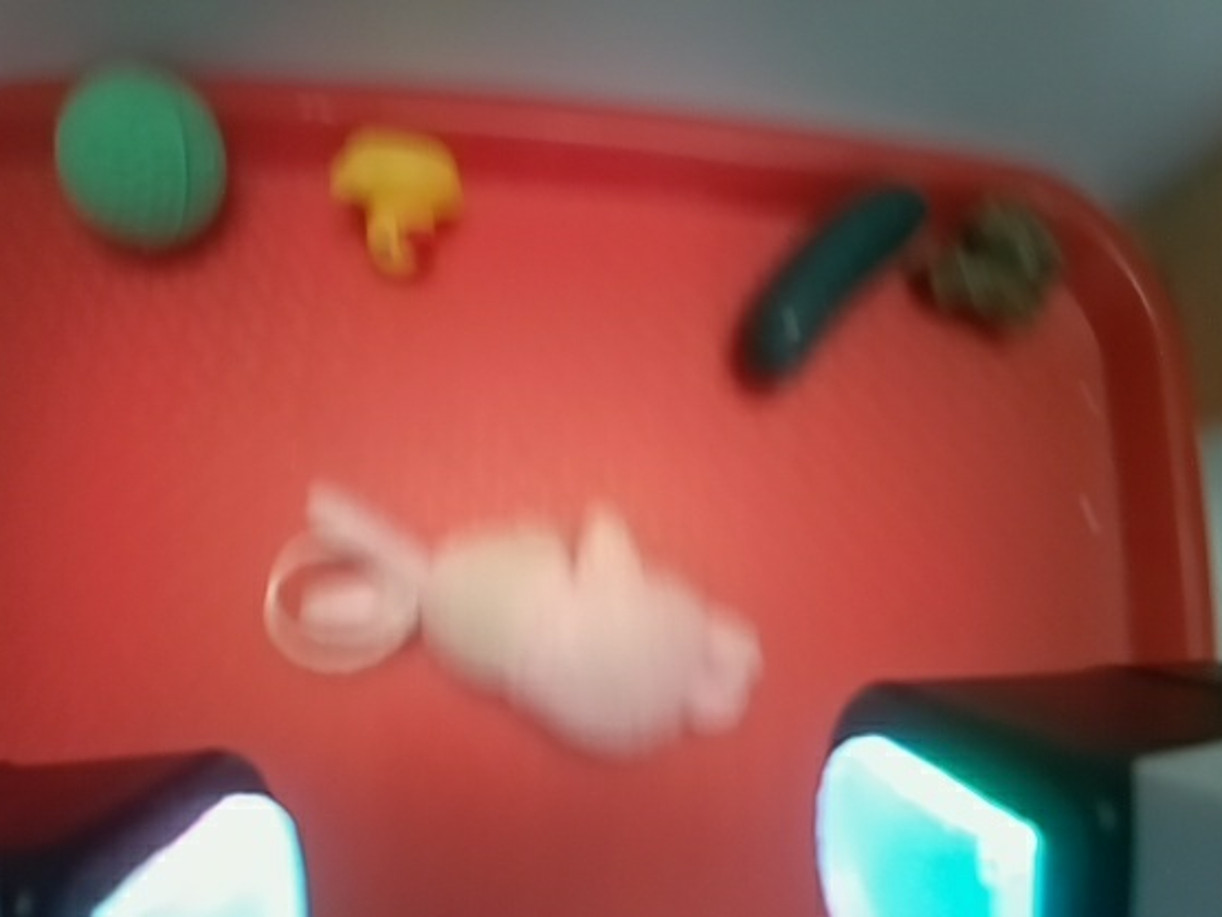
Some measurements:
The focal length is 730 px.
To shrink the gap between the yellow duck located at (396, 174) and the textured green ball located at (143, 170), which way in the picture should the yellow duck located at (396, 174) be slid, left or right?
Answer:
left
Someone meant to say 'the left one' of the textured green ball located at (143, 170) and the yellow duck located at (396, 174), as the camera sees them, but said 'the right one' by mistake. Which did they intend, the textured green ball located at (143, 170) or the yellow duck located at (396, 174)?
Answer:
the textured green ball
